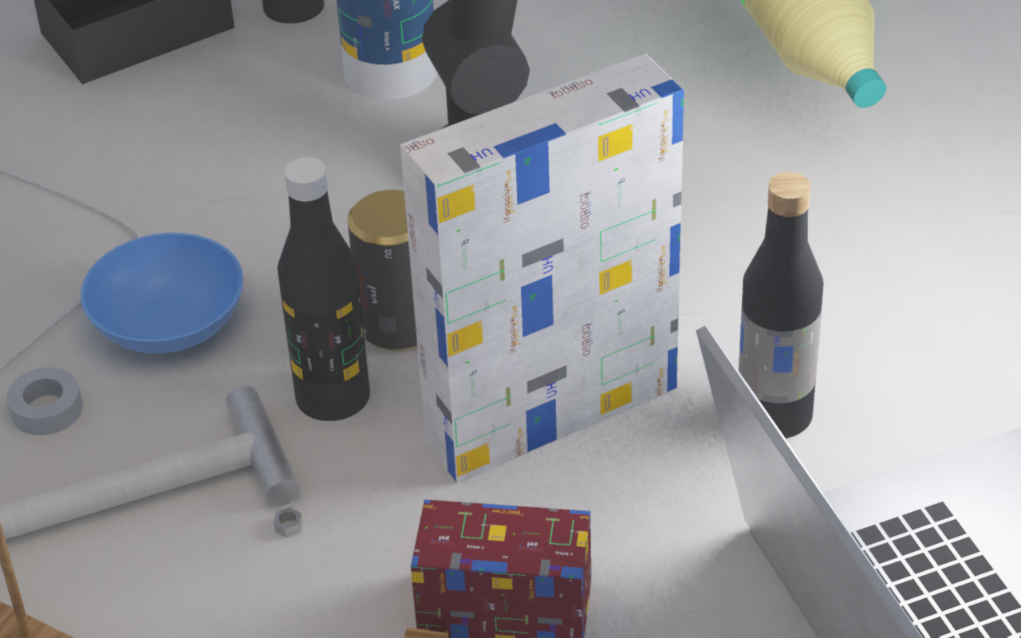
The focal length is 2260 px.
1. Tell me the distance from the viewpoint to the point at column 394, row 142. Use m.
2.04m
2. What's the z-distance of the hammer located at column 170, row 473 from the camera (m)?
1.72m
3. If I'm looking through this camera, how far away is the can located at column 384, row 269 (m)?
1.77m
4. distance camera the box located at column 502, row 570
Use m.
1.56m
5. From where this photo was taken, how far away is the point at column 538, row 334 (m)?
1.67m
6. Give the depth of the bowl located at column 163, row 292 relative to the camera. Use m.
1.89m
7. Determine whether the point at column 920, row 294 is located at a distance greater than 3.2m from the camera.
no
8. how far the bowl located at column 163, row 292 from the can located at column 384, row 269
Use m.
0.23m
